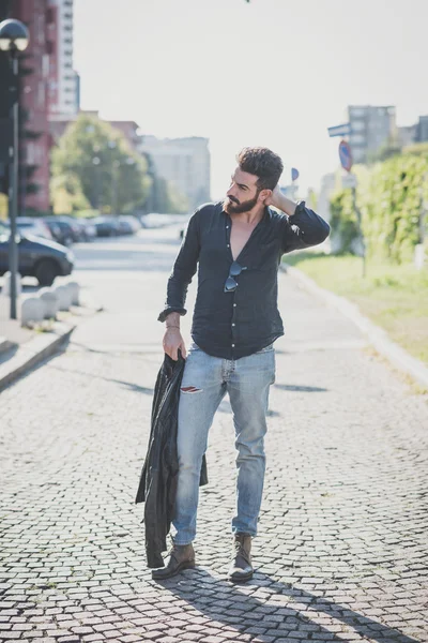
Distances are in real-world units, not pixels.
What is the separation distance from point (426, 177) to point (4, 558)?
21.4 meters

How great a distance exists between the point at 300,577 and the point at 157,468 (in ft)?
2.50

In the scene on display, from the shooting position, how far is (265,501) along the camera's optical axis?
576 cm

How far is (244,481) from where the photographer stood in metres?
4.60

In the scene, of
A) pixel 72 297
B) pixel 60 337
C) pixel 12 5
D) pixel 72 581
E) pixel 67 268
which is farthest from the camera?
pixel 12 5

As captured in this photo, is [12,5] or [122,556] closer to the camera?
[122,556]

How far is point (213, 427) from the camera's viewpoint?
7.89m

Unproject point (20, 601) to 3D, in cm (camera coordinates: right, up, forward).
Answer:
(-76, -110, 413)

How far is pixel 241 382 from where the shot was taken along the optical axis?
175 inches

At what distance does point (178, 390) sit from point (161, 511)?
0.52 metres

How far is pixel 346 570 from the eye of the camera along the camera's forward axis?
4566 mm

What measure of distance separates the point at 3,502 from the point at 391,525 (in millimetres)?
2073

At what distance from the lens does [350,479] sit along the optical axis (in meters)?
6.27

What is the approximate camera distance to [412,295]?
1858 cm

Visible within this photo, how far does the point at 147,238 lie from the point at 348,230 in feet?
133

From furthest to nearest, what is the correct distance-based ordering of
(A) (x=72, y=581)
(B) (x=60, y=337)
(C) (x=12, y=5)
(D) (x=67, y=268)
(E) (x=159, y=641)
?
(C) (x=12, y=5)
(D) (x=67, y=268)
(B) (x=60, y=337)
(A) (x=72, y=581)
(E) (x=159, y=641)

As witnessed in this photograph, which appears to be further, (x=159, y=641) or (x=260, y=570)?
(x=260, y=570)

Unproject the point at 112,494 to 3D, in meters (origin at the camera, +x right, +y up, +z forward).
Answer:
(-0.57, -0.97, 5.88)

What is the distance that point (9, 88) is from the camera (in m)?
14.6

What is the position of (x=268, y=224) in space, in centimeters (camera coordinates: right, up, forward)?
(23, 41, 449)

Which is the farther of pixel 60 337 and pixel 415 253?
pixel 415 253

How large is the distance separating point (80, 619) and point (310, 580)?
40.9 inches

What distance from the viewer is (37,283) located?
25156mm
